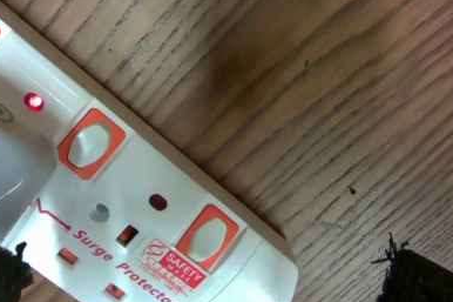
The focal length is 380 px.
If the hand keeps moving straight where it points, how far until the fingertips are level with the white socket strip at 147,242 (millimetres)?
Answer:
38 mm
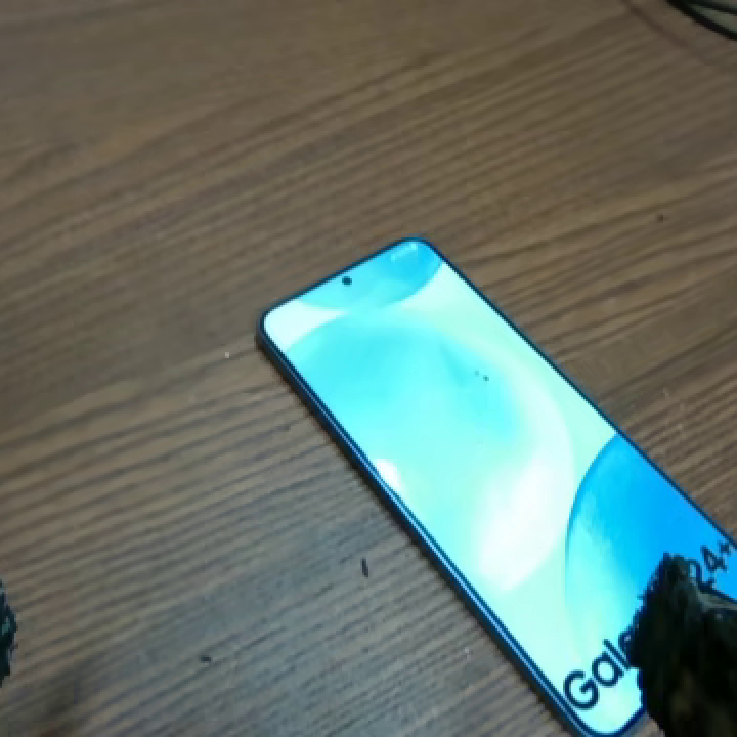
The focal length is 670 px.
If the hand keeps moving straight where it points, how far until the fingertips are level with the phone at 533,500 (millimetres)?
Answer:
86 mm
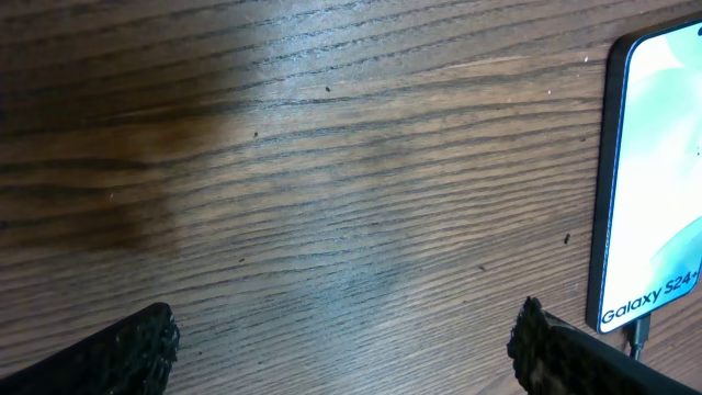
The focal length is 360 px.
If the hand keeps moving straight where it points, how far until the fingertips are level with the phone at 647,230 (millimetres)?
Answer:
80 mm
